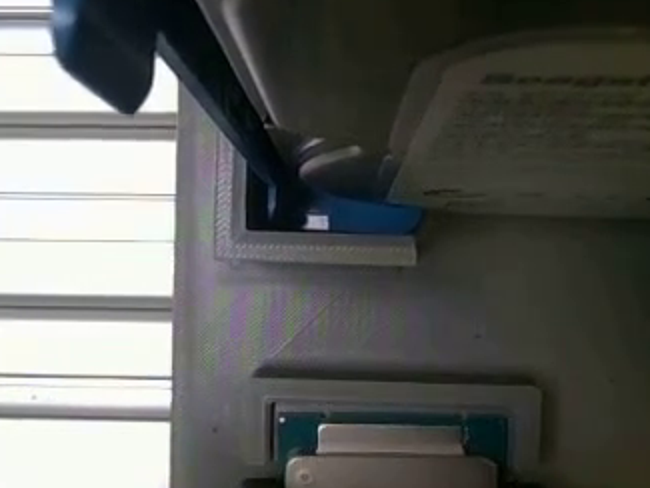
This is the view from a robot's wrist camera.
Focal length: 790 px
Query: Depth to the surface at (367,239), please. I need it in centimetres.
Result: 13
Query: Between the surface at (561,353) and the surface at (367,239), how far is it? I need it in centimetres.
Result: 6
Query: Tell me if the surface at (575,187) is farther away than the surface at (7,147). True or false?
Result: false
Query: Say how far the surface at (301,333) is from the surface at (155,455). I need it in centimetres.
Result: 5
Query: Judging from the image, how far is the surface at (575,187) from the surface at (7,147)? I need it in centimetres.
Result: 12
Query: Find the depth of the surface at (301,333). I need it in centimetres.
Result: 16
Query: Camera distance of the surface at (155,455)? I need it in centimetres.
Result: 17
